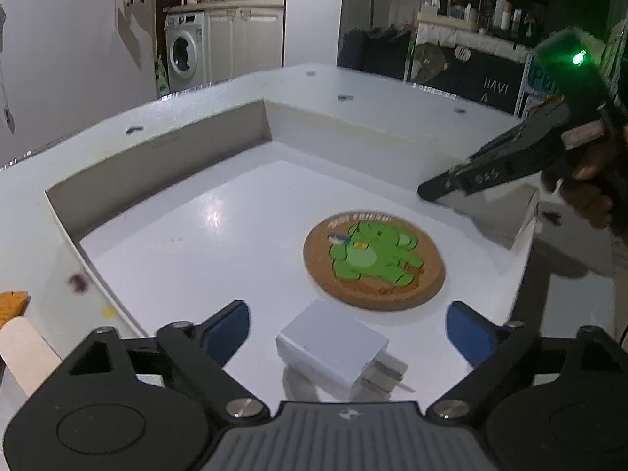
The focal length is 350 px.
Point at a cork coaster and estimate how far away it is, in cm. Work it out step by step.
Pixel: (376, 262)
Edge pixels: (304, 260), (441, 260)
Apparent size = 441 - 304 = 137 px
Actual size ≈ 9.7 cm
Distance from the camera = focal length * actual size / apparent size = 350 * 9.7 / 137 = 24.8 cm
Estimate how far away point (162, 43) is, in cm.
265.7
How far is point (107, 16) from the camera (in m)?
0.810
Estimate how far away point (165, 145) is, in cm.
30.6
